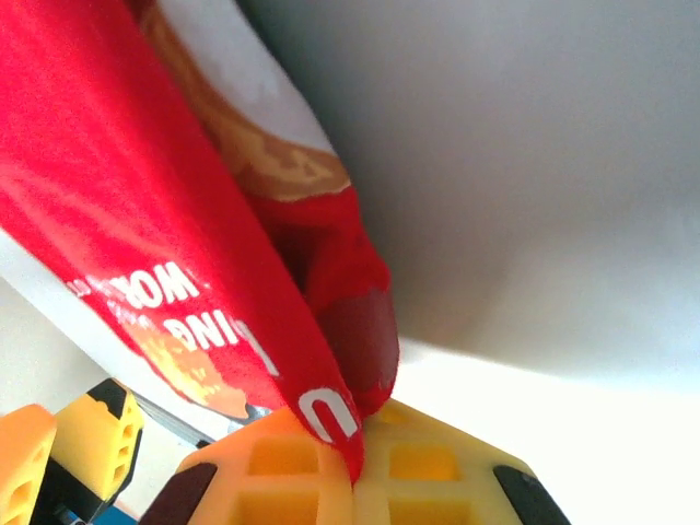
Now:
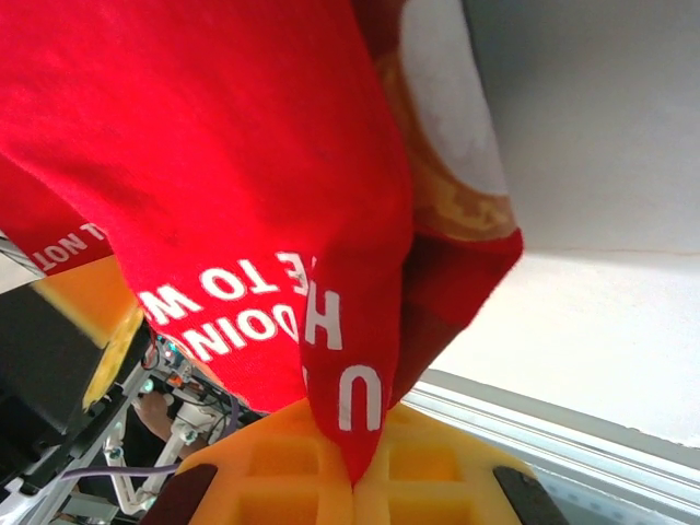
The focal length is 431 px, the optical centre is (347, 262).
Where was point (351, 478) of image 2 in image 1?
on the gripper
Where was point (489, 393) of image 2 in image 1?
out of view
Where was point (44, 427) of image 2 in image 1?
out of view
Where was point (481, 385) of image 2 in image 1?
out of view
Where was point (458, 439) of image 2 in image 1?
on the gripper
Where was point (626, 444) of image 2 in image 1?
out of view
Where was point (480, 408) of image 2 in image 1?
out of view
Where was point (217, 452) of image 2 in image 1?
on the gripper
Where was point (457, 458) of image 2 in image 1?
on the gripper
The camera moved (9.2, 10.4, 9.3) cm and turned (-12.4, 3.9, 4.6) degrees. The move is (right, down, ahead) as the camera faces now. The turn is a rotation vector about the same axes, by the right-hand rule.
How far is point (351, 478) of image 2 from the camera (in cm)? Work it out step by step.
Same point in image 1: it moves with the camera, so can't triangulate
Depth ~ 6.4 cm
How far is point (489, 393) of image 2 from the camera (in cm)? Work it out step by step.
Same point in image 1: out of view, so can't triangulate
Depth ~ 16.9 cm
